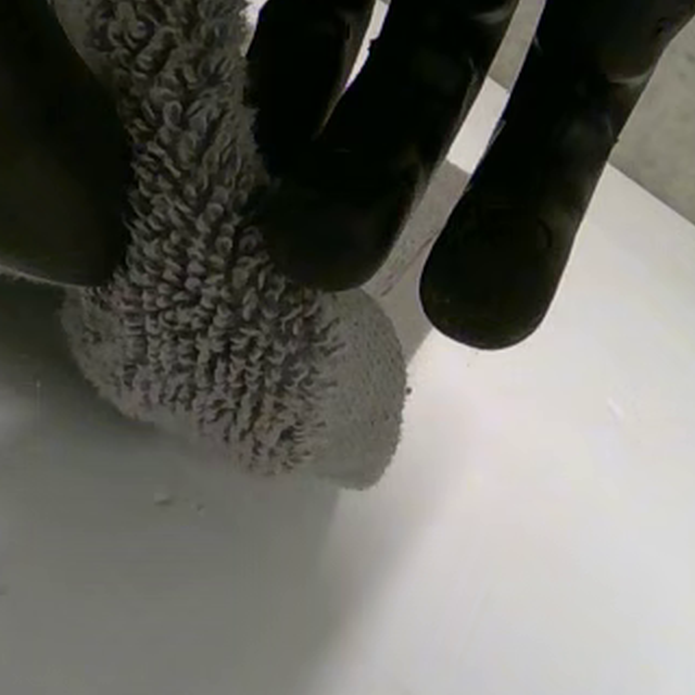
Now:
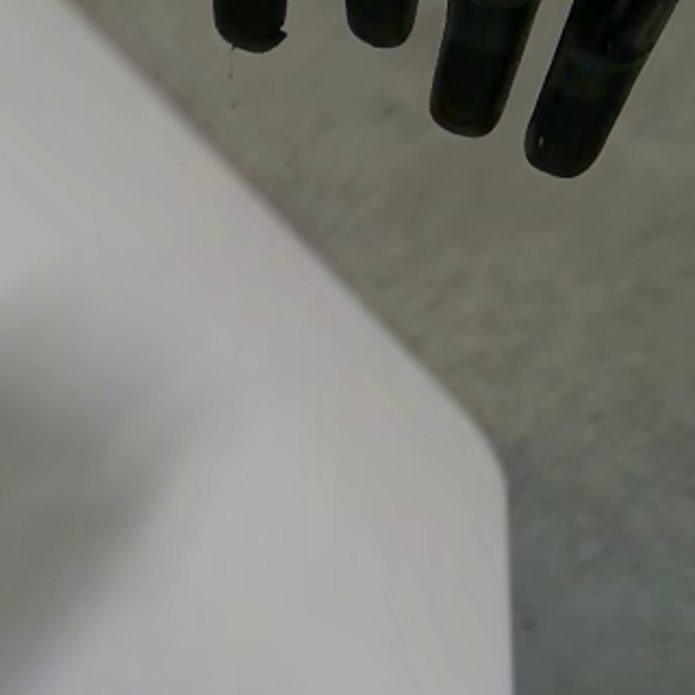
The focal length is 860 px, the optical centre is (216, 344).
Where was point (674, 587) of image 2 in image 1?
out of view
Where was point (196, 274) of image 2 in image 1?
out of view
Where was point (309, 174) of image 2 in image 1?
out of view
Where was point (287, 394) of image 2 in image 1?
out of view
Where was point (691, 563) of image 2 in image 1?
out of view
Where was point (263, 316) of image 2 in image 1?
out of view
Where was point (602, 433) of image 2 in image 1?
out of view
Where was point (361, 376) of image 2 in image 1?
out of view
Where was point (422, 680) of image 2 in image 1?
out of view
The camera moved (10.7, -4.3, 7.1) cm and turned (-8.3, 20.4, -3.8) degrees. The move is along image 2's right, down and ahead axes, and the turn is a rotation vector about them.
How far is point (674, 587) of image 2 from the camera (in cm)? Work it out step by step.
In image 1: out of view, so can't triangulate
Depth by eye ≈ 64.6 cm
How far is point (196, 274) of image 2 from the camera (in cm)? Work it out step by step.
In image 1: out of view, so can't triangulate
Depth by eye ≈ 46.0 cm
